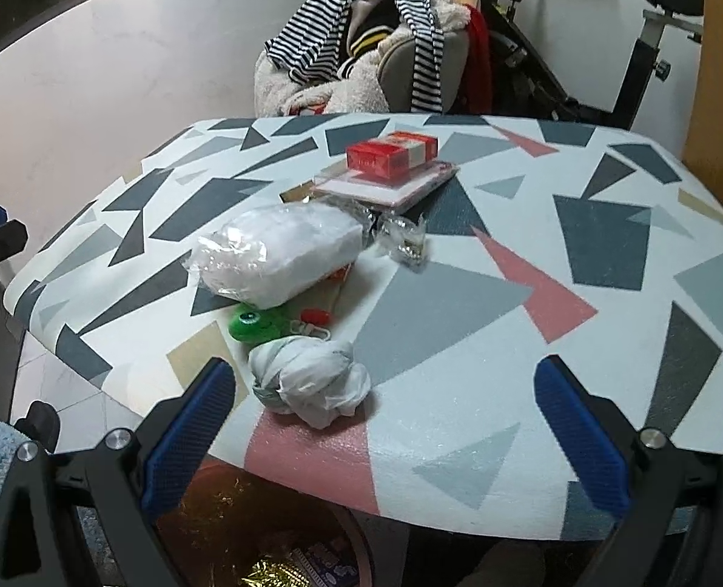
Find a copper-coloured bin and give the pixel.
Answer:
(265, 584)

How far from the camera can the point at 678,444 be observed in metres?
0.14

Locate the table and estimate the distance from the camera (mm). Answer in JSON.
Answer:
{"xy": [598, 208], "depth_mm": 317}

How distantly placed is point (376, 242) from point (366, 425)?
0.565ft

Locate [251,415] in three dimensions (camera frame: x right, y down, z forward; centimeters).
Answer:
(-7.0, 7.8, 22.1)

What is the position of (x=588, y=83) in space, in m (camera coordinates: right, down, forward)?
(0.781, -0.712, 0.959)

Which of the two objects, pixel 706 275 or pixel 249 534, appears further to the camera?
pixel 249 534

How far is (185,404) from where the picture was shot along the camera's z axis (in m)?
0.09

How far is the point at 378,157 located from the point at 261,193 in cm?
17.1

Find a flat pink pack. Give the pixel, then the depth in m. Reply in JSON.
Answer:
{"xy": [386, 187], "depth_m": 0.337}

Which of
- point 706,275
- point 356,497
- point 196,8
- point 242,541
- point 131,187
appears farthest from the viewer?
point 196,8

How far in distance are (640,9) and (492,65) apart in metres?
0.56

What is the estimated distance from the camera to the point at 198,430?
0.09m

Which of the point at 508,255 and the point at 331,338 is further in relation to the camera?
the point at 508,255

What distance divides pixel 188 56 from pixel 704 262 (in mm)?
1348

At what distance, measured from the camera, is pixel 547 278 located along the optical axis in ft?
0.86

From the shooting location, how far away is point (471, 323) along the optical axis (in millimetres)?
246

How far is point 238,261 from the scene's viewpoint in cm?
22.3

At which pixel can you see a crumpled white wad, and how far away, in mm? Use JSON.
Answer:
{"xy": [313, 377], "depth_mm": 189}

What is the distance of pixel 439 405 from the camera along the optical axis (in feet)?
0.68

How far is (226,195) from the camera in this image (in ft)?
1.47

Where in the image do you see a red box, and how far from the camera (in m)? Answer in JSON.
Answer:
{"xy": [392, 154], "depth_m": 0.333}
